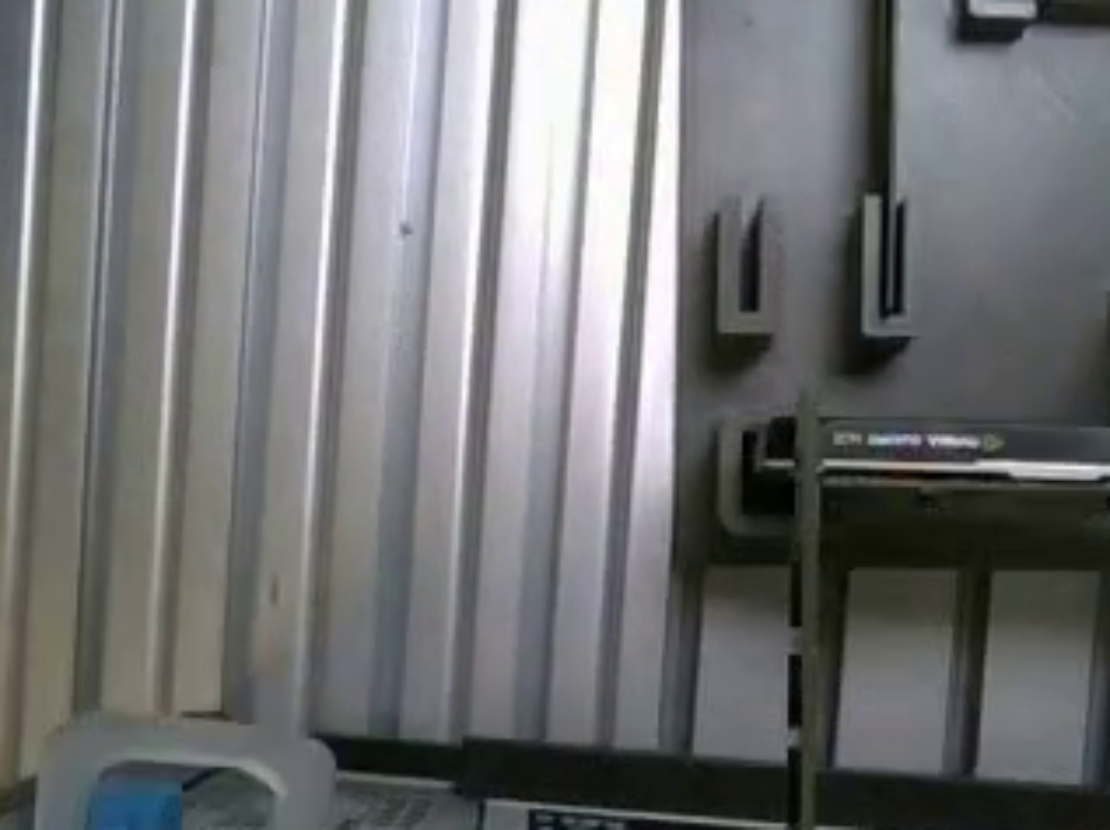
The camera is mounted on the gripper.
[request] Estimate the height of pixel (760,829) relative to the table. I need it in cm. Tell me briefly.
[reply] Its height is 1.6 cm.
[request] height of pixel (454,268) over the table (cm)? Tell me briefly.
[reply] It's 0.0 cm up.
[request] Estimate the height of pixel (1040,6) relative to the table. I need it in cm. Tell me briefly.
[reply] It's 1.5 cm up.
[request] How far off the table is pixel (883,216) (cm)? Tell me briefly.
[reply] It's 2.0 cm up.
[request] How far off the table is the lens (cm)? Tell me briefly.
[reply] It's 37.4 cm up.
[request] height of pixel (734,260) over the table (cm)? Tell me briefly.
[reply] It's 1.9 cm up.
